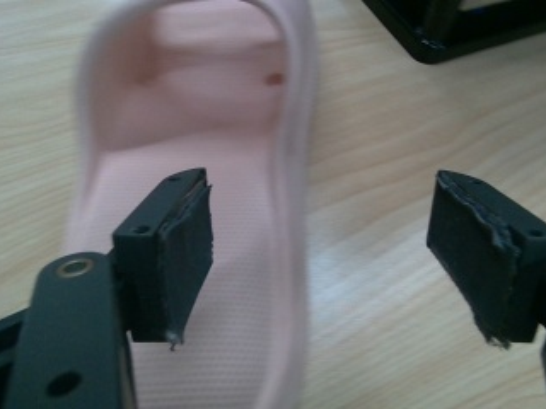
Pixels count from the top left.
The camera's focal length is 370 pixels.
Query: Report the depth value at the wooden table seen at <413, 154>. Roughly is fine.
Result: 20 cm
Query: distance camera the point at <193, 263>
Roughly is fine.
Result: 9 cm
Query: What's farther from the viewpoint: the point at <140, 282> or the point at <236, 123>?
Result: The point at <236, 123>
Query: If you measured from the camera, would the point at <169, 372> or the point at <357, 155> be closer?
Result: The point at <169, 372>
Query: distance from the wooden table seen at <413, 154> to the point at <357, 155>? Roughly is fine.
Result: 3 cm
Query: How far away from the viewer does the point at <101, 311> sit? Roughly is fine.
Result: 6 cm
